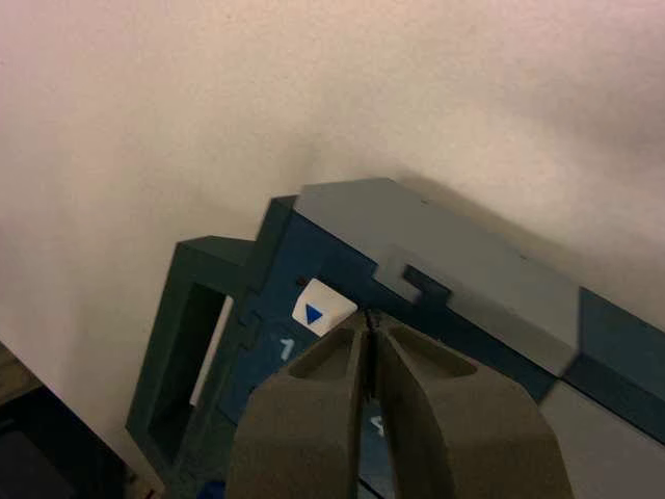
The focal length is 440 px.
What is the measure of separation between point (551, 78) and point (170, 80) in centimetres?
23.1

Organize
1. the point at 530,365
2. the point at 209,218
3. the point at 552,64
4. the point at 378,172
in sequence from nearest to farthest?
the point at 530,365, the point at 552,64, the point at 378,172, the point at 209,218

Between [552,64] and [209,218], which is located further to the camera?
[209,218]

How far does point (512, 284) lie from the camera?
148 millimetres

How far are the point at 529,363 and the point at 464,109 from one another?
12.6cm

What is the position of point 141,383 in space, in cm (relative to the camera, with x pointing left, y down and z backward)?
(9.5, 6.7, -22.2)

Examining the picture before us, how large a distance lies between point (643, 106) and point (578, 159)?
0.03m

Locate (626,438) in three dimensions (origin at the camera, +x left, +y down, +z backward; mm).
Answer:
(-79, 51, -116)

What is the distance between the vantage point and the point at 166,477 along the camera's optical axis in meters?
0.22

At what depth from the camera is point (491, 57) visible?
19.5cm

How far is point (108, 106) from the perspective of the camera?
32.9cm

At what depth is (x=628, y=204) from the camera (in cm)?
17.8

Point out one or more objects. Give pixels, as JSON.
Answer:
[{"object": "higher numbers", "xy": [377, 425]}]

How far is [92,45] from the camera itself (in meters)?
0.33

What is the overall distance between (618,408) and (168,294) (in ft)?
0.56

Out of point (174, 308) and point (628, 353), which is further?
point (174, 308)

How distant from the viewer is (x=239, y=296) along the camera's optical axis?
17.7 centimetres

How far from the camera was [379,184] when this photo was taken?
0.642 ft
